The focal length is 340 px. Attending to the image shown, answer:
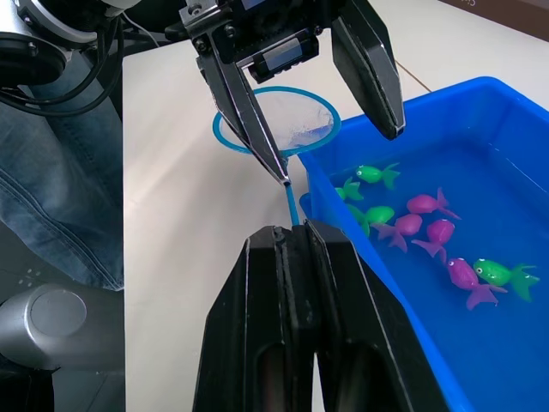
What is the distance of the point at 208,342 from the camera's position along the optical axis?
6.1 centimetres

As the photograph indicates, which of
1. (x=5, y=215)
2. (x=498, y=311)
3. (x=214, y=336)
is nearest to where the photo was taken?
(x=214, y=336)

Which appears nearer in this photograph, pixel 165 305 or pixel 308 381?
pixel 308 381

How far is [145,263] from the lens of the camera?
0.304m

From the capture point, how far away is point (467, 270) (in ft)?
0.762

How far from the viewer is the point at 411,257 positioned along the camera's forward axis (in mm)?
254

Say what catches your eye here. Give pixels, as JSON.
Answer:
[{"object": "net", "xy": [276, 124]}]

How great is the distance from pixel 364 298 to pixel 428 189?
261 mm

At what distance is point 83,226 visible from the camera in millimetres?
731

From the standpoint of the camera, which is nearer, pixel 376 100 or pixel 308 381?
pixel 308 381

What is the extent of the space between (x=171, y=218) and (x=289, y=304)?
29.1 cm

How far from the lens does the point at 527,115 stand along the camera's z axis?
26.4 cm

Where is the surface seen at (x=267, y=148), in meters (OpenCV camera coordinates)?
(-0.003, -0.022, 0.137)

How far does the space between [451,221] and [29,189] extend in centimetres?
69.0

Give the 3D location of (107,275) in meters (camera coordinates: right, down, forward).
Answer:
(-0.405, 0.174, 0.808)

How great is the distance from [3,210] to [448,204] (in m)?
0.728

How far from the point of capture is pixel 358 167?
0.312 metres

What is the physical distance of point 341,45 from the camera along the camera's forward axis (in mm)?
144
